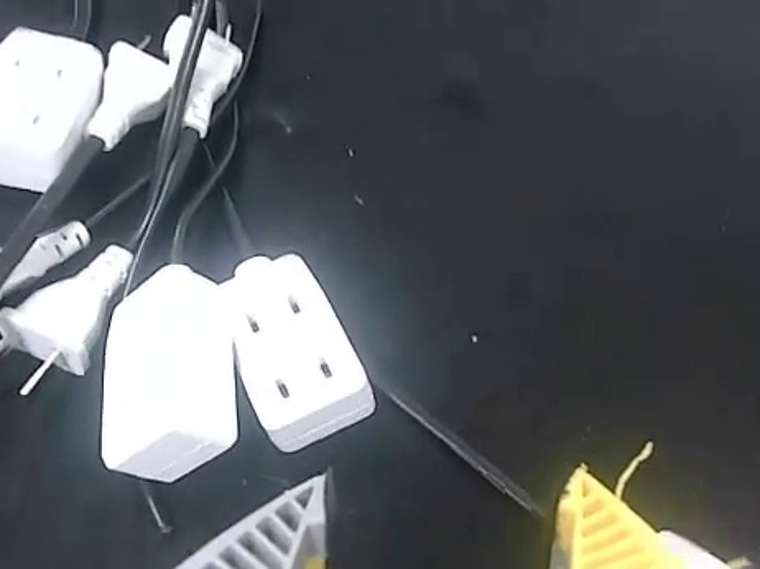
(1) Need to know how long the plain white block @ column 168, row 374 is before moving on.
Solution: 60 mm
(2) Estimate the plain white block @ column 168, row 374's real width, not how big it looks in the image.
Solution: 33 mm
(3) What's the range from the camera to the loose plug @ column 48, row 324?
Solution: 199 mm
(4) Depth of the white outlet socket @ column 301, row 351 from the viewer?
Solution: 197 mm
